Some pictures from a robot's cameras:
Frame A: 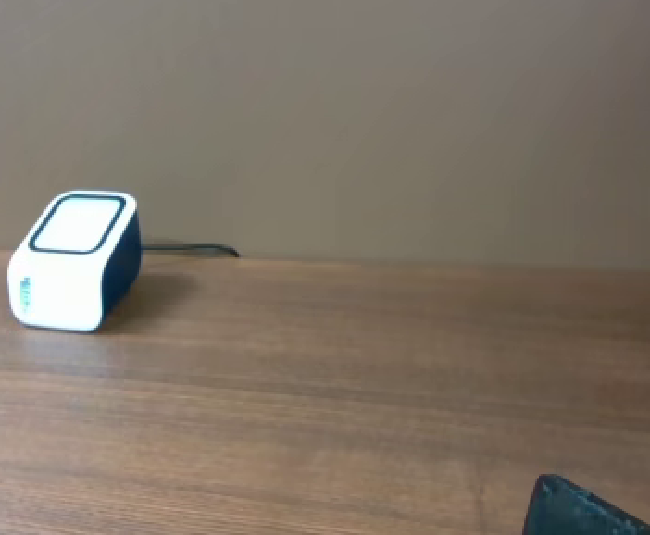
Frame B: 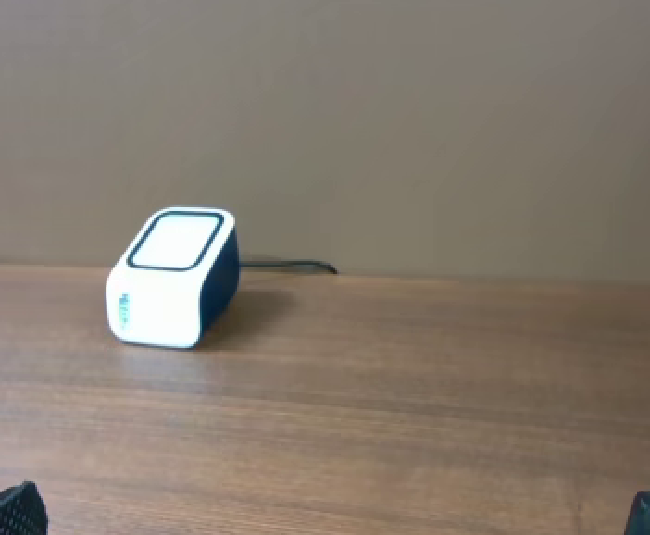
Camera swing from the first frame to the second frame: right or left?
left
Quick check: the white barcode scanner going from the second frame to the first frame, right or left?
left
